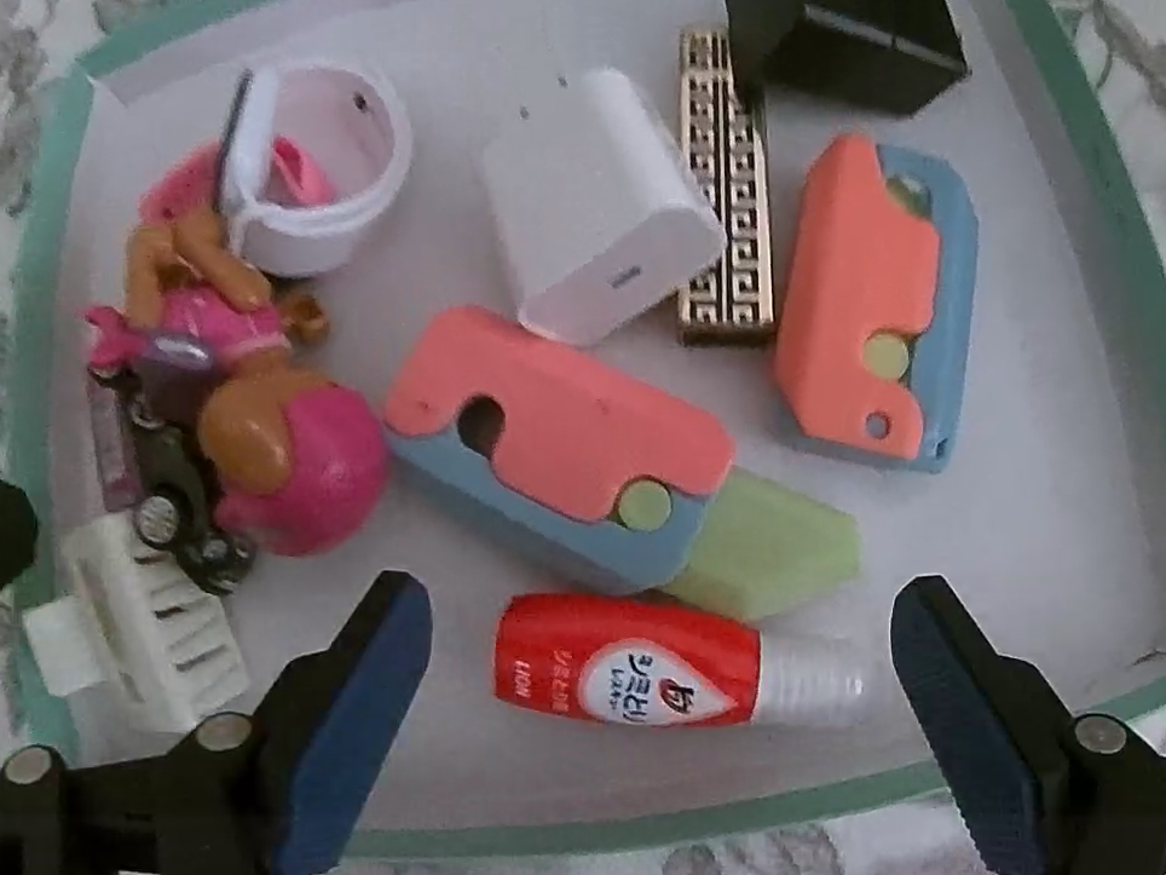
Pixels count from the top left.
Q1. How wide must the gripper open to fit around the white charger block seen at (x=604, y=224)? Answer in a sentence.
A1. For the white charger block seen at (x=604, y=224), the width is 41 mm.

Q2. Length of the straight line joining the red-white tube seen at (x=577, y=656) and the white charger block seen at (x=604, y=224)? Answer in a sentence.
A2. The red-white tube seen at (x=577, y=656) and the white charger block seen at (x=604, y=224) are 82 mm apart.

